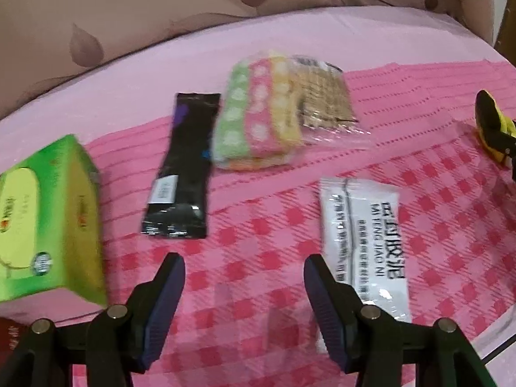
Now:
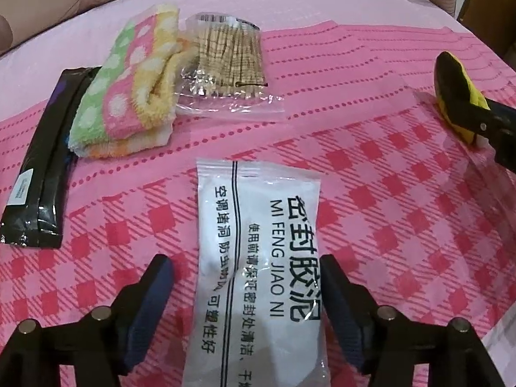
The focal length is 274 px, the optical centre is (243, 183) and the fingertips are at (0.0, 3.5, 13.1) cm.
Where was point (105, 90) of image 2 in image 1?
[242, 118]
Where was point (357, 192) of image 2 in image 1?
[422, 200]
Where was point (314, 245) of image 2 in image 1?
[399, 233]
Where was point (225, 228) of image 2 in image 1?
[342, 223]
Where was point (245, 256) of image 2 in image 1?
[358, 239]
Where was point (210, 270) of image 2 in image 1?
[334, 250]
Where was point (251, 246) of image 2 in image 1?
[361, 233]
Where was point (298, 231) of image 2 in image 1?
[389, 224]
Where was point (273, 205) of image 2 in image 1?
[372, 207]
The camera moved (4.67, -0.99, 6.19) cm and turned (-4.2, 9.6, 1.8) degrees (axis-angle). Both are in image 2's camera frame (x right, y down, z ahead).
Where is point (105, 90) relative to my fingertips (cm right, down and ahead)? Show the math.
Match in image 1: (242, 118)
Lens distortion: too large to triangulate
Estimated depth ≈ 14.6 cm
Right of the camera ≈ -8.5 cm
Down from the camera ≈ -5.8 cm
From the fingertips = (right, down, depth) - fingertips = (-8.5, -5.8, 14.6) - (0.0, 3.5, 13.1) = (-8.5, -9.3, 1.5) cm
Would the fingertips close on that exact spot? no
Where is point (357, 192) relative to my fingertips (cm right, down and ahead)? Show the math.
Match in image 1: (422, 200)
Lens distortion: too large to triangulate
Estimated depth ≈ 14.4 cm
Right of the camera ≈ 6.4 cm
Down from the camera ≈ 0.5 cm
From the fingertips = (right, down, depth) - fingertips = (6.4, 0.5, 14.4) - (0.0, 3.5, 13.1) = (6.4, -3.0, 1.3) cm
Would the fingertips close on that exact spot? no
